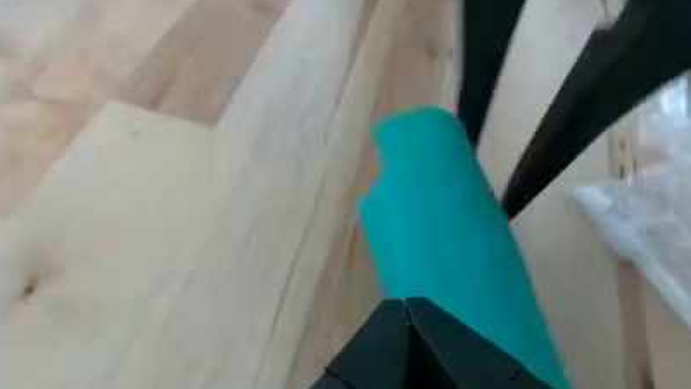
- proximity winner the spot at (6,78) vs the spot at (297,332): The spot at (297,332)
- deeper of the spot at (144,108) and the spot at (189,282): The spot at (144,108)
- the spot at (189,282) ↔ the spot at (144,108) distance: 87 mm
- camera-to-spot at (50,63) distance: 237 mm
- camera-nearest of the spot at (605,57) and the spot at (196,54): The spot at (605,57)
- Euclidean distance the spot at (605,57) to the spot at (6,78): 220 mm
